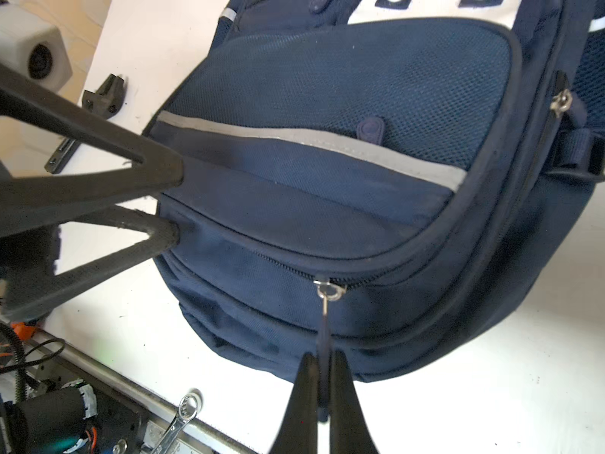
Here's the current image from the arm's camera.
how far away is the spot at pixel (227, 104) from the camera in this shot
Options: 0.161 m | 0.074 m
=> 0.161 m
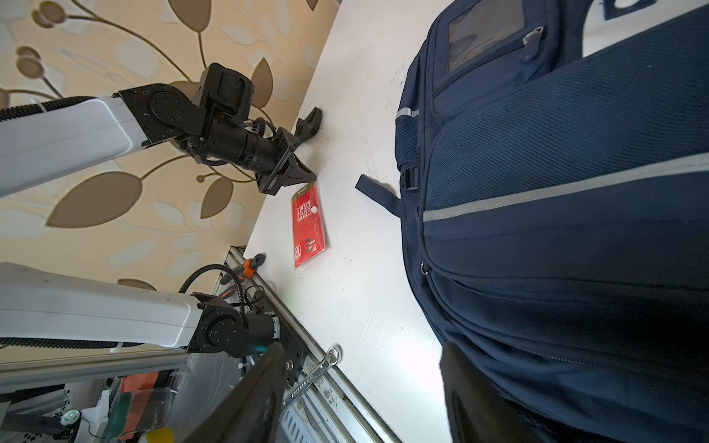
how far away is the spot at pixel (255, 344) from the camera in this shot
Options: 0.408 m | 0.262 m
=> 0.408 m
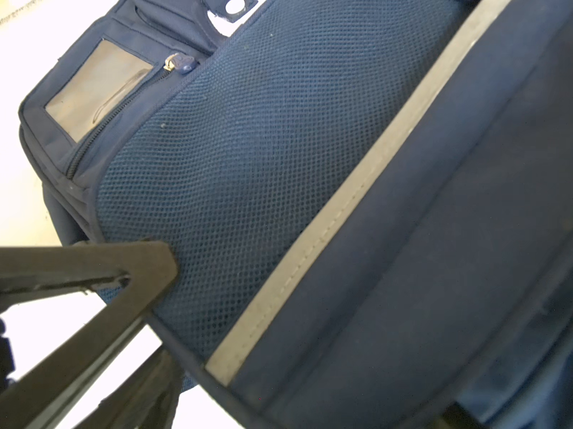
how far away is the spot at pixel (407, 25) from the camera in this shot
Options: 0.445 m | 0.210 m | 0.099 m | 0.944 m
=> 0.099 m
